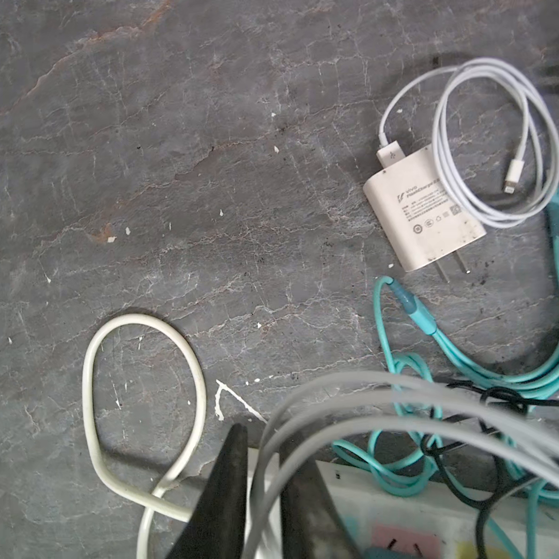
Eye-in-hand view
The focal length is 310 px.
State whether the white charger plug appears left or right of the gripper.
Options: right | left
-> right
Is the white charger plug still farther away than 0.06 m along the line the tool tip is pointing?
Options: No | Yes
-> Yes
